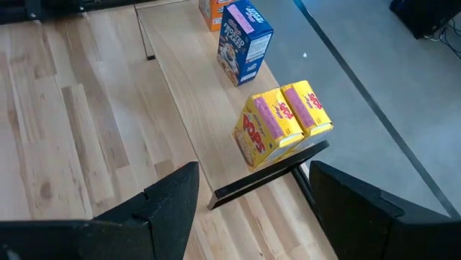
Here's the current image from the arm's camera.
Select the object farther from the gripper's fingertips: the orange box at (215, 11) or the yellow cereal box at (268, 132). The orange box.
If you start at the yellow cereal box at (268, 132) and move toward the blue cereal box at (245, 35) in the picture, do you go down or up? Up.
